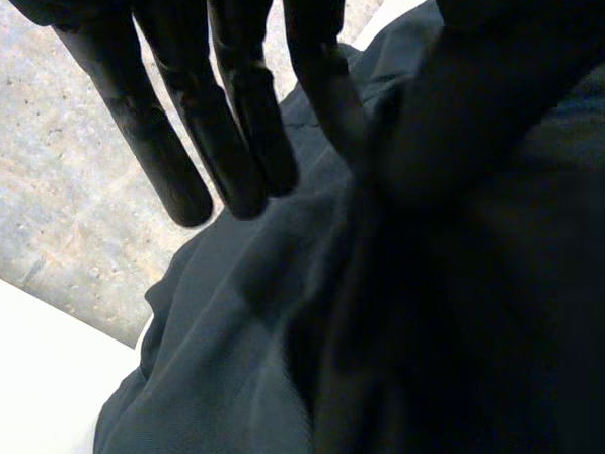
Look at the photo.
Input: Is the spot at pixel (29, 376) nearer the camera than the spot at pixel (42, 160), or is it the reverse?
Output: The spot at pixel (29, 376)
Input: Distance of the spot at pixel (131, 337) from the lens? Roughly is fine.
Output: Approx. 19 inches
Input: Tell me the distance from the viewpoint to the spot at pixel (76, 102). Roughly is fine.
Output: Approx. 17 inches
Input: Please tell me the depth of the spot at pixel (85, 87) as seen from the camera. Roughly is fine.
Output: Approx. 17 inches
Input: What's the distance from my viewpoint to the spot at pixel (85, 117)? Roughly is fine.
Output: Approx. 17 inches
